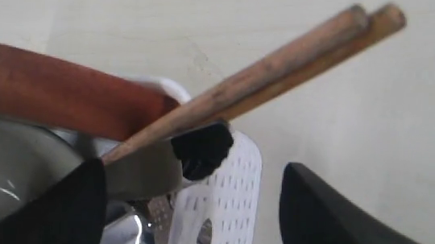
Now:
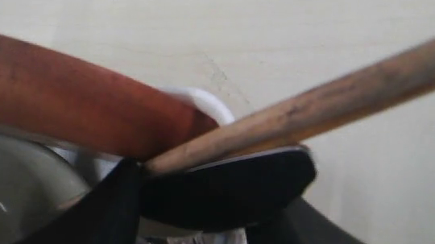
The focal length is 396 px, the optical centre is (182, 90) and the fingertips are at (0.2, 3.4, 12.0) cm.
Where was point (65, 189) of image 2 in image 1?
[64, 167]
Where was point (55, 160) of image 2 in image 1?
[56, 141]
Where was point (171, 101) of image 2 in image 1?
[143, 91]
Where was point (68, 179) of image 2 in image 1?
[68, 157]
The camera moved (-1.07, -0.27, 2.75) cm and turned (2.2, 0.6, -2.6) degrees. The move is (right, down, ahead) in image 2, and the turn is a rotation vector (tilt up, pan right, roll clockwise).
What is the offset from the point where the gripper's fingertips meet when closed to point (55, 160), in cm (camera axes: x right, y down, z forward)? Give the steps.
Same point in image 1: (56, 141)
Lens distortion: small
With the camera's turn undone = (56, 141) rotated by (-2.2, -0.6, 2.6) degrees = (48, 151)
Disparity in y = 151 - 160 = -9 px, too small to triangulate
Depth ≈ 20.8 cm
Right of the camera = (x - centre x) * depth / focal length = (55 - 182) * 20.8 / 396 = -6.7 cm
Down from the camera = (y - centre y) * depth / focal length = (160 - 90) * 20.8 / 396 = 3.7 cm
From the fingertips = (right, down, depth) - fingertips = (-6.7, 3.7, 20.8) - (0.2, 3.4, 12.0) = (-6.9, 0.3, 8.8) cm
Is that point where the fingertips would close? no
